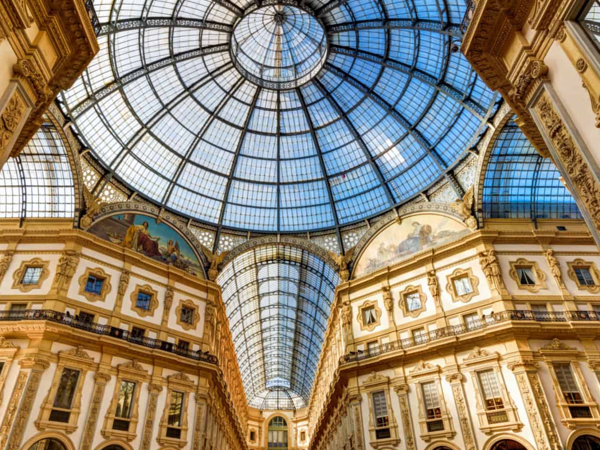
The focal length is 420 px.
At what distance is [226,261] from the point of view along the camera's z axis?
1526 inches

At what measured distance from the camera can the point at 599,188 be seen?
35.0 feet

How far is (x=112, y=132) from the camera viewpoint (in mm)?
32740

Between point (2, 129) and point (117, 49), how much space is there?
2216 cm

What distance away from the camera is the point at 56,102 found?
27324mm

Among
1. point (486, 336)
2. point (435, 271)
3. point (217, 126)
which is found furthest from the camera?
point (217, 126)

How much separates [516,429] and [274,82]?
32.1m

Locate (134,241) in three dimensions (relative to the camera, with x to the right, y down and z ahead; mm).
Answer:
(-13110, 1225, 32958)

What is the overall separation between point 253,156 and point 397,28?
56.2 ft

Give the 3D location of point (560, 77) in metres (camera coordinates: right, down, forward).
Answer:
(7.11, -4.08, 11.84)

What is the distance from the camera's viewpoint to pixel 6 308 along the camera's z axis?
26.0 meters

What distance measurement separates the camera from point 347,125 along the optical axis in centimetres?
3919

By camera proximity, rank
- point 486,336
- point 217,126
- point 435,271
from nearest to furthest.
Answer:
point 486,336, point 435,271, point 217,126

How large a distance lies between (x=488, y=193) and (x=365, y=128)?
1197 centimetres

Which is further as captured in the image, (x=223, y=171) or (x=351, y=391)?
(x=223, y=171)

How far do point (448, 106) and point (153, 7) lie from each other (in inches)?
942

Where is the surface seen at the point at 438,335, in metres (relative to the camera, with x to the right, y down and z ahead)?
(9.24, 7.36, 29.82)

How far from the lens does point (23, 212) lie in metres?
30.0

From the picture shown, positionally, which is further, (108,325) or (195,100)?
(195,100)

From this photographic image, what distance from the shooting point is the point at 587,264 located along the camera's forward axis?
3051 centimetres

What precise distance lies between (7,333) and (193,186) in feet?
61.7

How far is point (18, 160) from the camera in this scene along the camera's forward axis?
29.3 meters

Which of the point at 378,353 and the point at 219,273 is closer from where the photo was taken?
the point at 378,353
